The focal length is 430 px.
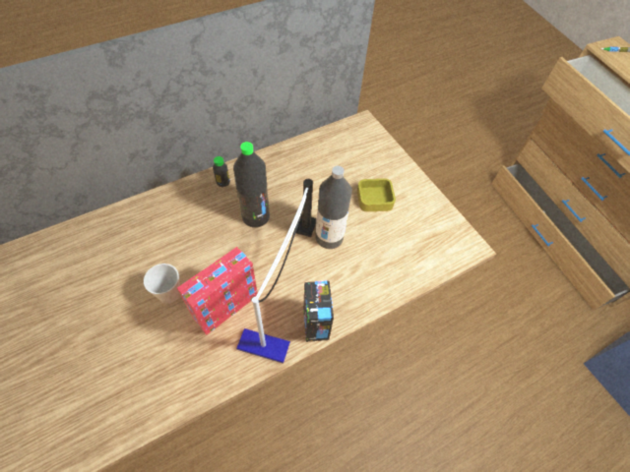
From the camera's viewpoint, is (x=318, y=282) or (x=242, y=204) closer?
(x=318, y=282)

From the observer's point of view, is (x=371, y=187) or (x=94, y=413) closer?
(x=94, y=413)

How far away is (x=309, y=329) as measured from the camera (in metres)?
1.072

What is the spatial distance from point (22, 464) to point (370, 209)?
111.2 cm

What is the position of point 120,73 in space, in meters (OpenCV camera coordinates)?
(-0.515, -0.432, 1.136)

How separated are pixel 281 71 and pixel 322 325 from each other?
843mm

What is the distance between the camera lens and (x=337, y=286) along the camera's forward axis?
1.241 m

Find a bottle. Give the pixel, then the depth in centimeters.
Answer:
[333,209], 113.7 centimeters

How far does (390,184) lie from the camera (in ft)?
4.611

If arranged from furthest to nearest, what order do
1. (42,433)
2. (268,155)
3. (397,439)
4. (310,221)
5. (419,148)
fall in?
1. (419,148)
2. (397,439)
3. (268,155)
4. (310,221)
5. (42,433)

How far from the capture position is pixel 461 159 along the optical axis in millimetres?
2553

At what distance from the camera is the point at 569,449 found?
1721 mm

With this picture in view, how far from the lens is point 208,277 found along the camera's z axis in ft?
3.367

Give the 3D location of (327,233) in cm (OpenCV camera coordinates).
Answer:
(3.5, -0.7, 123.7)

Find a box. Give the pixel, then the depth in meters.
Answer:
(318, 311), 1.023 meters

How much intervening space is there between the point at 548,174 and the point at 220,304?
6.016 feet

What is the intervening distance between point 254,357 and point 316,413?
0.773m

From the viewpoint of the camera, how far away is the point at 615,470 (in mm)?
1687

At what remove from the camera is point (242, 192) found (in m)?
1.198
